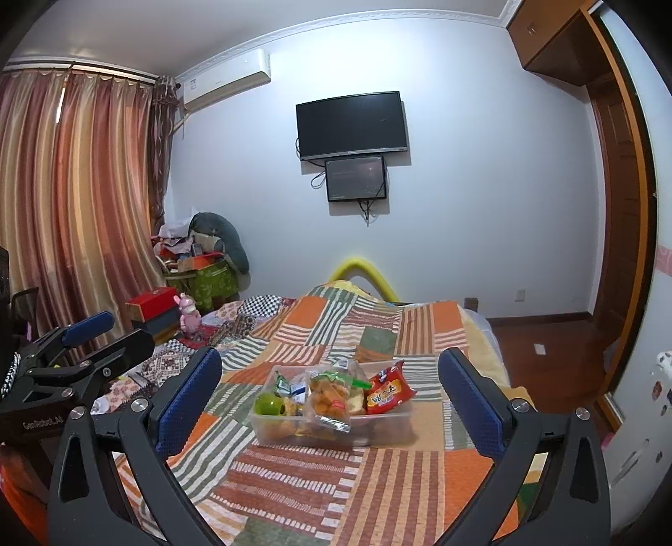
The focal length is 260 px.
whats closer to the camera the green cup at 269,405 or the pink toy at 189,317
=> The green cup, I think.
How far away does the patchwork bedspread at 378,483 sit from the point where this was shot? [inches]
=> Its depth is about 10.6 in.
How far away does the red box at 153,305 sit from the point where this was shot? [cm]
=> I'd say 107.5 cm.
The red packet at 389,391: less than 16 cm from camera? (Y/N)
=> N
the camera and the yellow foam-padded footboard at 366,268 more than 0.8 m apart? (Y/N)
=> Y
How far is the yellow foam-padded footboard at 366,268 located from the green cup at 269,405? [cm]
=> Estimated: 149.8 cm.
